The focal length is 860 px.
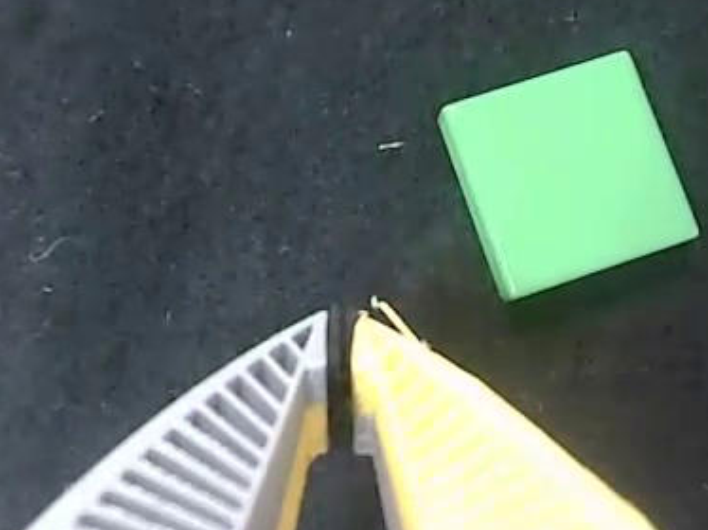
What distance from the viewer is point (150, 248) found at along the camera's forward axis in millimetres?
151

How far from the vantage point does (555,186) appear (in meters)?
0.144

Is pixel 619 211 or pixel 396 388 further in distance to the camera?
pixel 619 211

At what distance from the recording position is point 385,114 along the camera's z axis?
153mm

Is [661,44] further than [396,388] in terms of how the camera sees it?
Yes

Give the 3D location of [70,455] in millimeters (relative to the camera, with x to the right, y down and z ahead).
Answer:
(-47, 32, 148)

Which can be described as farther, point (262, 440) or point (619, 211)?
point (619, 211)

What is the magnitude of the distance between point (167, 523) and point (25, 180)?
0.083 metres

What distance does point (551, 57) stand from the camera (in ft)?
0.506

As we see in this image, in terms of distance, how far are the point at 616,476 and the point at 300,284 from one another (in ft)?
0.209

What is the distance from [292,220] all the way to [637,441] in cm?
7.1

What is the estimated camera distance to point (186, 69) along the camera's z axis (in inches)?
6.01

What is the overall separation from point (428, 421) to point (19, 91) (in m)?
0.095

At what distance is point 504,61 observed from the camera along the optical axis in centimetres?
15.4

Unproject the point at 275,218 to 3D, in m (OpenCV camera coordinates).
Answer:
(-0.014, -0.008, 0.151)

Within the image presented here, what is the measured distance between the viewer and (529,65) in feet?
0.506

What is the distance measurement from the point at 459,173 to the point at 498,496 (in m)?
0.067

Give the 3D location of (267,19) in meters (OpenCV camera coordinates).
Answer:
(-0.016, -0.044, 0.154)

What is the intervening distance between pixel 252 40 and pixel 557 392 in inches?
3.24

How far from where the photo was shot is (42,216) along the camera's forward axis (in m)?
0.151

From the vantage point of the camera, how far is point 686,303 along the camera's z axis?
0.152m
